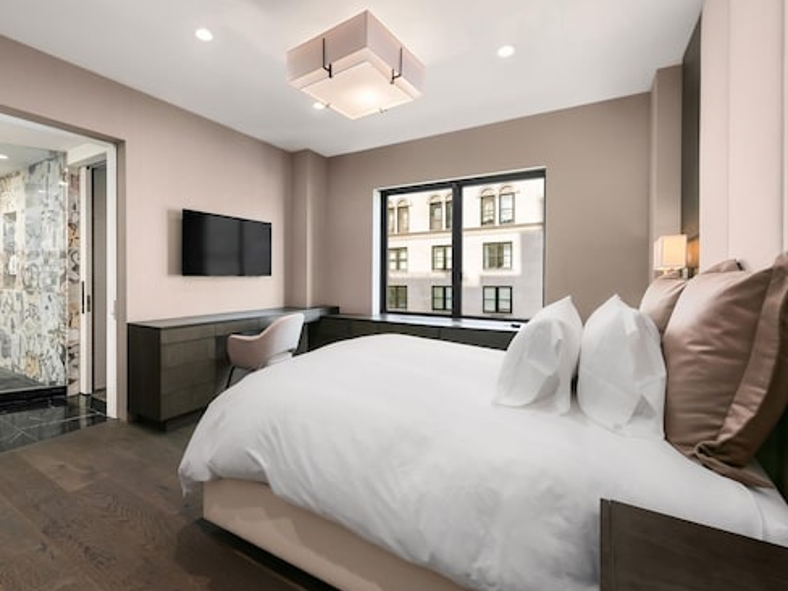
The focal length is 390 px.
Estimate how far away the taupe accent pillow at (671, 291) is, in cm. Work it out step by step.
Edge pixels: (654, 324), (739, 259)
Physical size ≈ 42.0 cm
Size in pixels = √((739 - 654)² + (324 - 259)²) = 107 px
Depth = focal length · physical size / size in pixels = 390 · 42.0 / 107 = 153.1 cm
